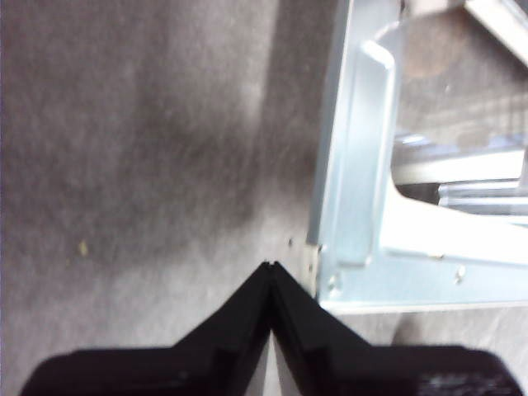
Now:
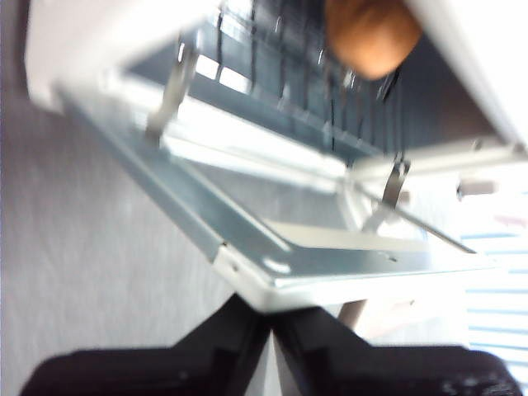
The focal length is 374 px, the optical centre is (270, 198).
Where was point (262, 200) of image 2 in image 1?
[497, 86]
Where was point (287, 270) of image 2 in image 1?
moved
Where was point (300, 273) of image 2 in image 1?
moved
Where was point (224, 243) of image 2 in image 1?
moved
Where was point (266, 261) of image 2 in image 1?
moved
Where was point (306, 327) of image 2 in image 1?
on the gripper
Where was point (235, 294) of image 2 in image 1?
on the gripper
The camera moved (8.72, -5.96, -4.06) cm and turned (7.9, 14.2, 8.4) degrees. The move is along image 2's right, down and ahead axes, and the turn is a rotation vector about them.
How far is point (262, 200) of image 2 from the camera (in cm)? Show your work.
In image 1: (497, 86)
Lens distortion: small
With the camera's turn undone = (497, 86) rotated by (-7.9, -14.2, -8.4) degrees = (368, 127)
Shift in x = 368 - 262 = 106 px
Pixels from centre = 368 - 270 = 98 px
Depth = (focal length * move right - pixels from centre * move ahead) / shift = (374 * 8.72 - 98 * (-4.06)) / 106 = (3261.28 - (-397.88)) / 106 = 3659.16 / 106 = 34.5 cm
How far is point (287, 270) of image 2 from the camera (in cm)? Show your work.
In image 1: it moved, so can't triangulate
Depth by eye ~ 9.4 cm
